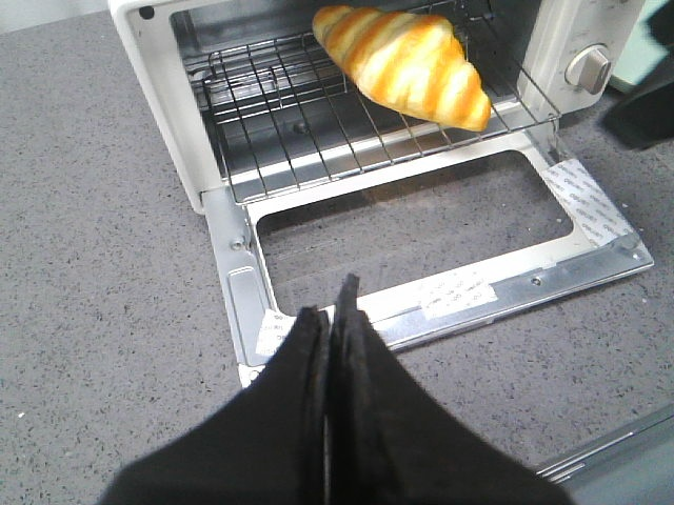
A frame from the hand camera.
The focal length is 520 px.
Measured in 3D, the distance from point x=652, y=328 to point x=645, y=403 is 2.2in.
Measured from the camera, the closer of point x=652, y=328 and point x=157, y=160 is point x=652, y=328.
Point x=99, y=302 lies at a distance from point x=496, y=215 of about 12.5in.
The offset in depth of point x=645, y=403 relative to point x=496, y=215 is -3.7in.
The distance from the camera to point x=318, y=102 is 18.0in.
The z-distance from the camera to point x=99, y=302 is 15.4in.
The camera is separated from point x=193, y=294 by 15.4in.
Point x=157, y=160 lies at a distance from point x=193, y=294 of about 6.0in.
